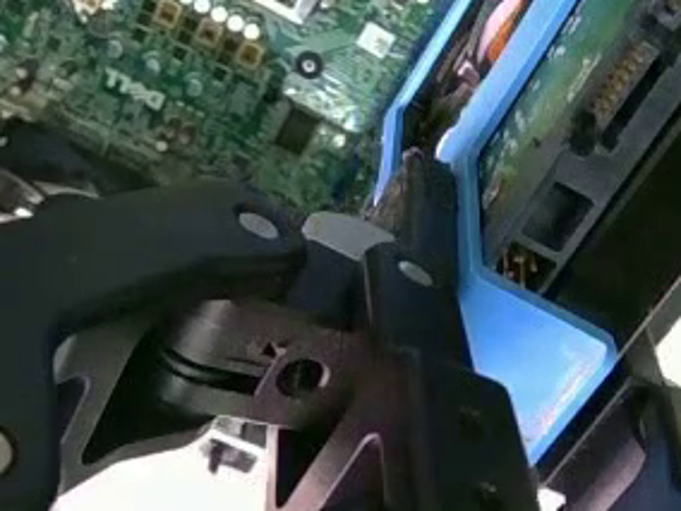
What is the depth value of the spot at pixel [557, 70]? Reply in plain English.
In this image, the depth of the spot at pixel [557, 70] is roughly 14.5 cm.
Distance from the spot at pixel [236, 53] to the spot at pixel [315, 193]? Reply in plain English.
The distance of the spot at pixel [315, 193] from the spot at pixel [236, 53] is about 7.2 cm.
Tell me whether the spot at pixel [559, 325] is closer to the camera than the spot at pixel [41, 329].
Nope
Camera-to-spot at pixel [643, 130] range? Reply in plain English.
The spot at pixel [643, 130] lies at roughly 12.8 cm from the camera.
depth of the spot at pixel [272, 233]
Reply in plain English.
The estimated depth of the spot at pixel [272, 233] from the camera is 11.4 cm.
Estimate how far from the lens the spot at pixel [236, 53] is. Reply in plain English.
From the lens, the spot at pixel [236, 53] is about 41.5 cm away.
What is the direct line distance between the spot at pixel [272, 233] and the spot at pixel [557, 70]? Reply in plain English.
The straight-line distance between the spot at pixel [272, 233] and the spot at pixel [557, 70] is 5.7 cm.
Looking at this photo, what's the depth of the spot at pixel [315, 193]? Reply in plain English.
The spot at pixel [315, 193] appears at a camera distance of 44.5 cm.
